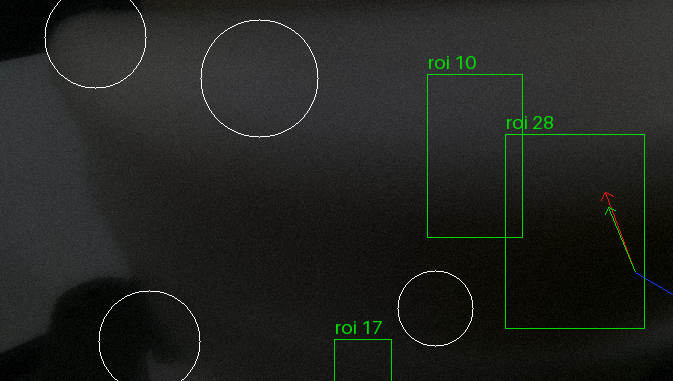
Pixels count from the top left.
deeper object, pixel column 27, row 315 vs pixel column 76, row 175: pixel column 76, row 175
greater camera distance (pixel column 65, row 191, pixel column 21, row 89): pixel column 21, row 89
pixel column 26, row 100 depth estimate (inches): 10.0
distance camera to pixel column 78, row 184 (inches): 7.3
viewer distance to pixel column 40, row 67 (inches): 11.7
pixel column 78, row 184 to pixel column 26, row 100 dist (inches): 5.0
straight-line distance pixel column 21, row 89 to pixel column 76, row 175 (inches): 5.6
